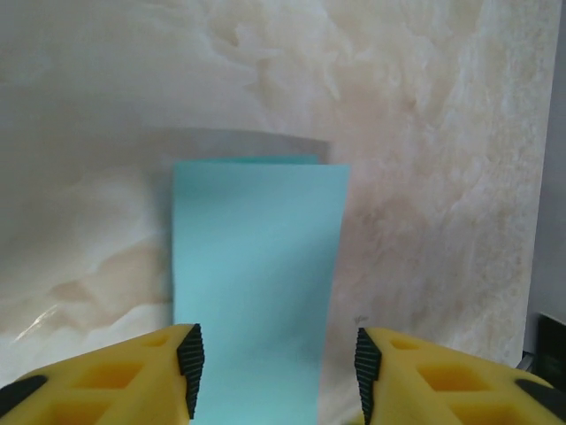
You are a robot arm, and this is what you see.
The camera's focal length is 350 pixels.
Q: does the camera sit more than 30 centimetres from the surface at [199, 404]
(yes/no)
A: no
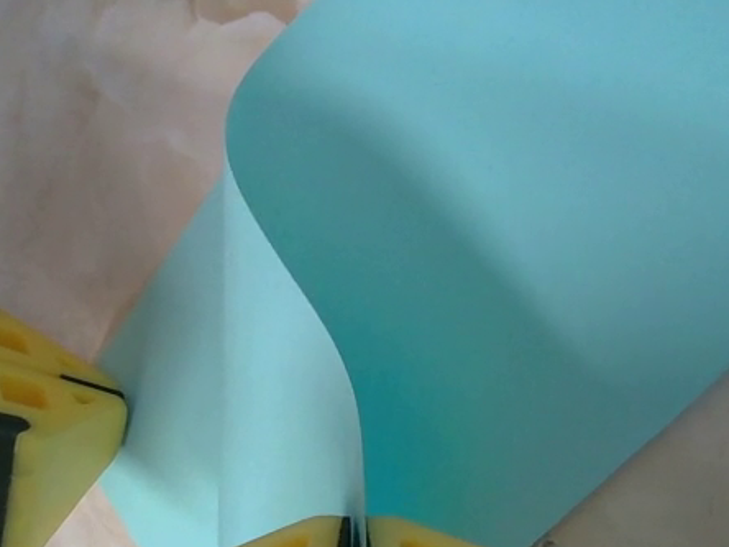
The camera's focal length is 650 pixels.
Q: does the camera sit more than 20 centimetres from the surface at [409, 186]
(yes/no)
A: no
